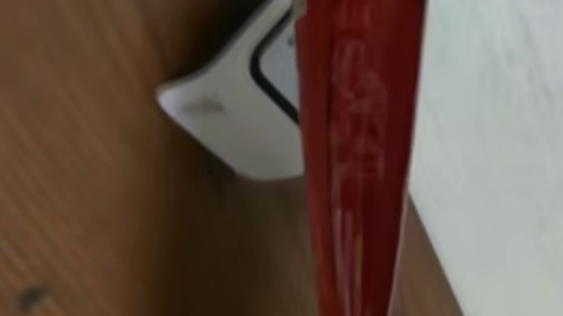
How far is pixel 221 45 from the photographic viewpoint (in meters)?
0.387

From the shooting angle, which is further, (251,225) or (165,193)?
(251,225)

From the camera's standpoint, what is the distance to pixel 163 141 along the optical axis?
36.6 cm

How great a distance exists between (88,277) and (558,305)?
1.179 feet

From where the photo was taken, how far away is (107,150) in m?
0.344

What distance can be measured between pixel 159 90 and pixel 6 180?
0.096 metres

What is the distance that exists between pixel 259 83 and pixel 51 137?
0.110m

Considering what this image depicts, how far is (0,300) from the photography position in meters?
0.310

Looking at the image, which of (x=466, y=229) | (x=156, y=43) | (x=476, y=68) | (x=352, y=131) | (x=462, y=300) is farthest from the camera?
(x=462, y=300)

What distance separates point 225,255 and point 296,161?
0.274ft

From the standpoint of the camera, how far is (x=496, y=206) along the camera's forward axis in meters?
0.453

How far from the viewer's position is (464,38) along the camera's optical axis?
38.4 centimetres

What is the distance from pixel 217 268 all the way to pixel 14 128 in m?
0.145

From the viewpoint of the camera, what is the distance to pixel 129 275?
1.156ft

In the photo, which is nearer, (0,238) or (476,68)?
(0,238)

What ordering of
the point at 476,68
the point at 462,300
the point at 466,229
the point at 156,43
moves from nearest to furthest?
the point at 156,43, the point at 476,68, the point at 466,229, the point at 462,300

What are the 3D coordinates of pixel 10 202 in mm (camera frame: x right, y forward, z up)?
(-132, 313, -22)

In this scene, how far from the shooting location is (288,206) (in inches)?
16.81

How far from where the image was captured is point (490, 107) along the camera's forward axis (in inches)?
15.82

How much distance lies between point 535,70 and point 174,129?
0.223 metres

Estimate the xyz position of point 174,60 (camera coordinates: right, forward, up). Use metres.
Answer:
(-0.061, 0.370, 0.057)

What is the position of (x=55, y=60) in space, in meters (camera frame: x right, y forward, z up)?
(-0.114, 0.326, 0.049)

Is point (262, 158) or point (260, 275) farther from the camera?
point (260, 275)
